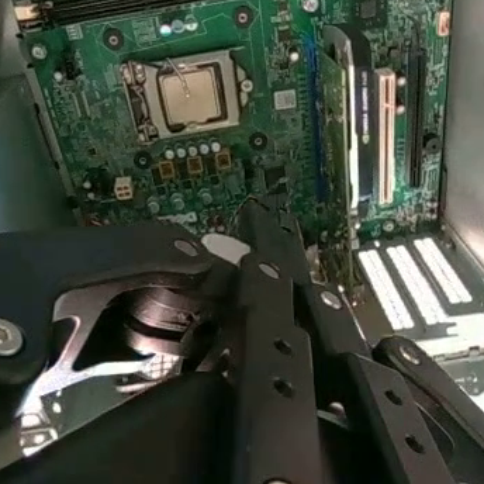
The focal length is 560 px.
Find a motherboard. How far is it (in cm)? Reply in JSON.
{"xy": [215, 71], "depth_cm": 32.6}
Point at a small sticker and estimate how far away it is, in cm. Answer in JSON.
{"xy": [284, 99], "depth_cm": 34.3}
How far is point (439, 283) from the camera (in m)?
0.354
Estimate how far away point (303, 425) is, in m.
0.078
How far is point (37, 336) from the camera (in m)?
0.077
